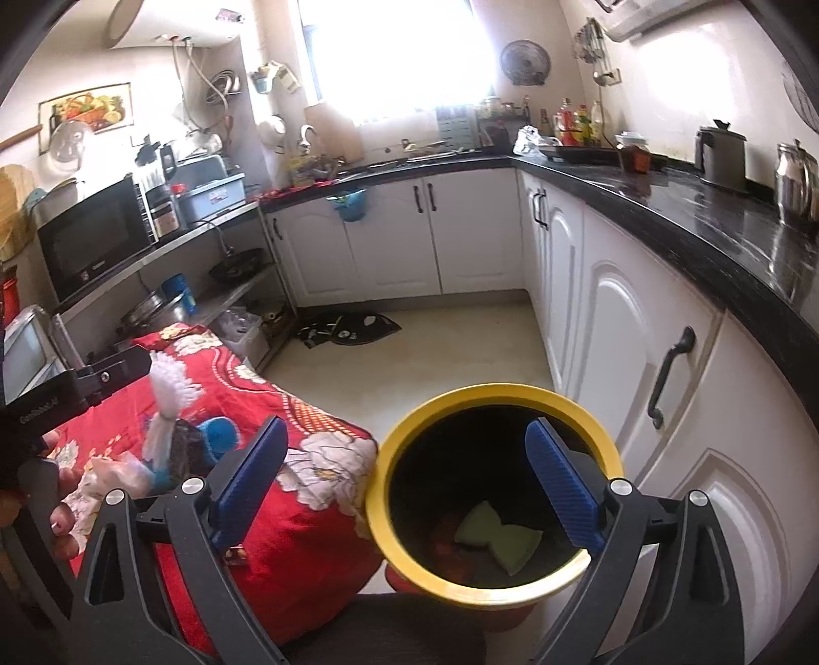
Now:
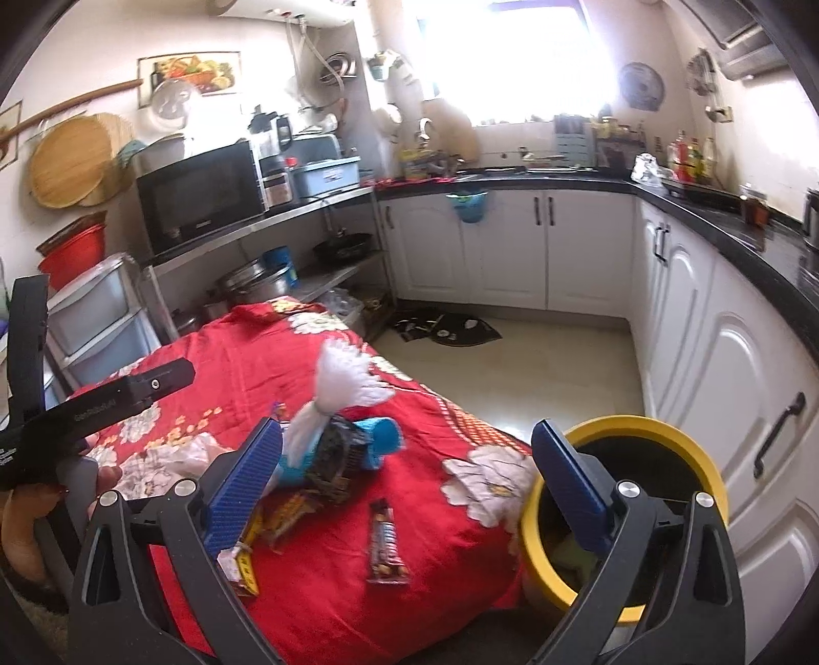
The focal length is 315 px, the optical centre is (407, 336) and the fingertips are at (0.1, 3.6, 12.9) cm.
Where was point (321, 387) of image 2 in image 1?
[157, 397]
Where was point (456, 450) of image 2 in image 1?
[290, 441]
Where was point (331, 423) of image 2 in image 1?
[176, 427]
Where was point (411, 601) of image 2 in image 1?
[256, 583]
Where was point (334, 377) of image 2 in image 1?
[157, 384]
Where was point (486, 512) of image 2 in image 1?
[313, 496]
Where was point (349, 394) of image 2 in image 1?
[173, 399]
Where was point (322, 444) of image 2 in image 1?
[173, 448]
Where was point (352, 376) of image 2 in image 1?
[167, 380]
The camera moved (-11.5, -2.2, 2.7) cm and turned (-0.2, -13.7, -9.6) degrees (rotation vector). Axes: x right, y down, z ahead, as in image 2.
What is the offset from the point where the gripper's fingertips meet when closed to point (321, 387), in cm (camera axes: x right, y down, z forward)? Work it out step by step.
Match in image 1: (157, 397)
Lens distortion: too large to triangulate
Estimated depth ≈ 24.8 cm
Right of the camera ≈ -7.0 cm
Down from the camera ≈ 4.2 cm
From the fingertips = (right, down, depth) - fingertips = (-7.0, 4.2, 24.8) - (0.1, 3.6, 12.9) = (-7.1, 0.6, 11.9) cm
Is that point where the fingertips would close? no
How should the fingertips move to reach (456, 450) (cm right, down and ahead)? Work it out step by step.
Match in image 1: (290, 441)
Lens distortion: too large to triangulate
Estimated depth ≈ 30.2 cm
Right of the camera ≈ 5.0 cm
Down from the camera ≈ 11.6 cm
From the fingertips = (right, down, depth) - fingertips = (5.0, 11.6, 30.2) - (0.1, 3.6, 12.9) = (4.9, 8.0, 17.3) cm
Is that point where the fingertips would close? no
